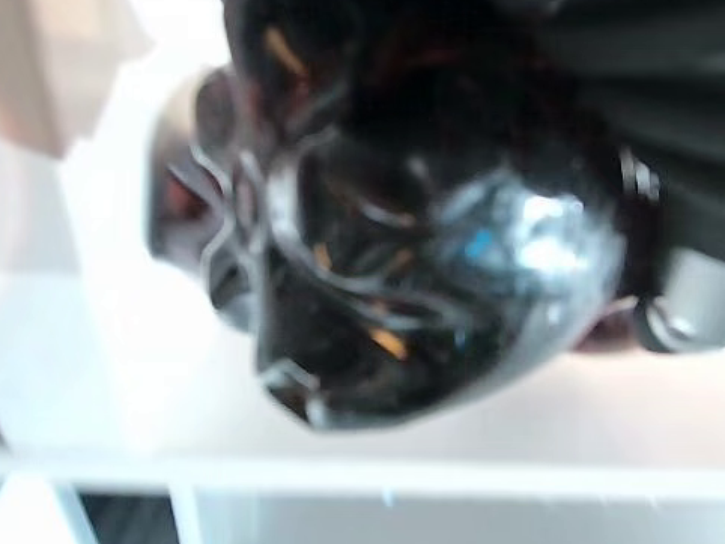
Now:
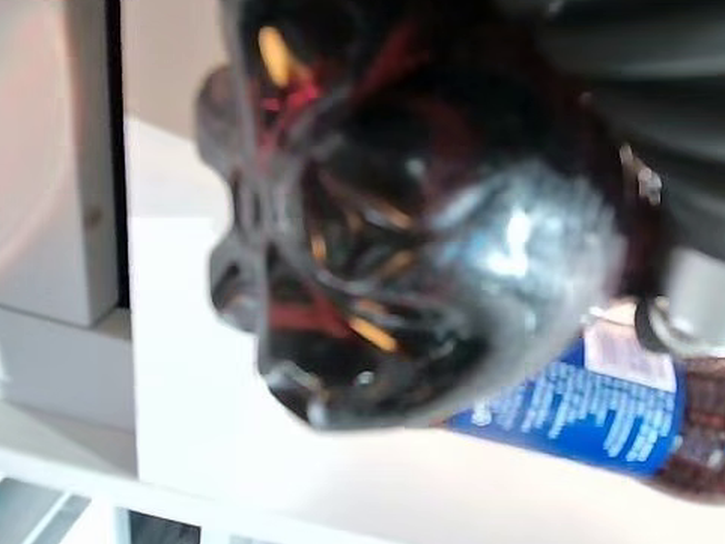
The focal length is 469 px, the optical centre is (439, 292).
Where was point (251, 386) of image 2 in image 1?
[92, 317]
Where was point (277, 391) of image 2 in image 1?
on the gripper
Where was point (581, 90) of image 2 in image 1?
on the gripper
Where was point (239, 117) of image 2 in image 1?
on the gripper
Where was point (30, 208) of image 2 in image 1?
out of view
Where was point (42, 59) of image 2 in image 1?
out of view
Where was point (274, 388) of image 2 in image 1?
on the gripper
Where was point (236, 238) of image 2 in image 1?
on the gripper
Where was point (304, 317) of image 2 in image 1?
moved
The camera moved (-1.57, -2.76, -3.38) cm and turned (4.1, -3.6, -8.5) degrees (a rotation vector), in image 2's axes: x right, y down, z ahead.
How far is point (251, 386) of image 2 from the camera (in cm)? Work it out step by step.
In image 1: (92, 317)
Lens distortion: small
Corrected for the turn = (92, 317) rotated by (-4.1, 3.6, 8.5) degrees = (132, 301)
Disparity in x = 132 - 251 = -119 px
Pixels from centre = 132 - 439 = -307 px
Depth = (focal length · move right - pixels from centre · move ahead) / disparity = (469 · (-1.57) - (-307) · (-3.38)) / (-119) = (-736.33 - 1037.66) / (-119) = -1773.99 / (-119) = 14.9 cm
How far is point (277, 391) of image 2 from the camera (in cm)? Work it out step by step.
In image 1: it moves with the camera, so can't triangulate
Estimated depth ≈ 6.8 cm
